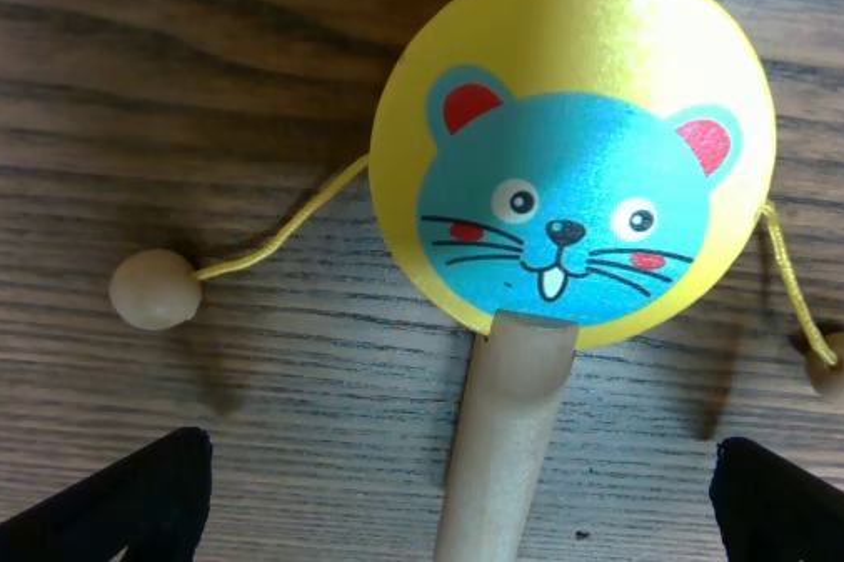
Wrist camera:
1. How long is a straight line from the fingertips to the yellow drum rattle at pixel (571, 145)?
5.8 cm
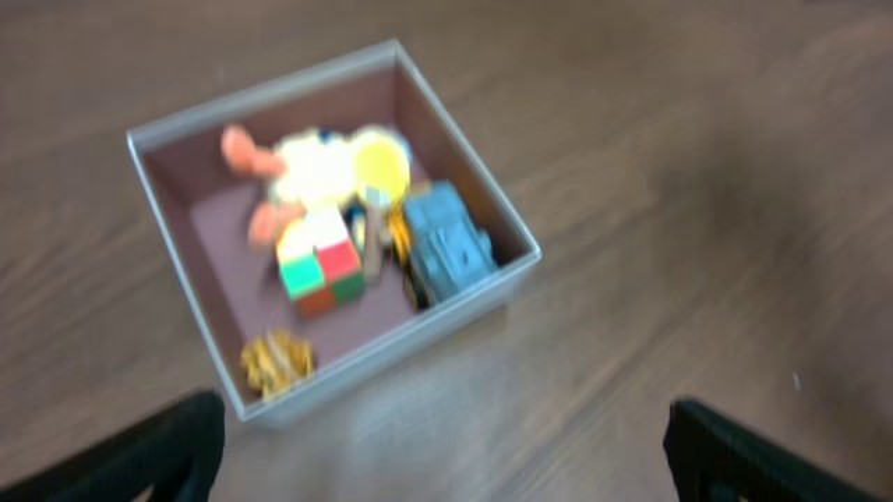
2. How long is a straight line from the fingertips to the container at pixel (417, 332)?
16.9 cm
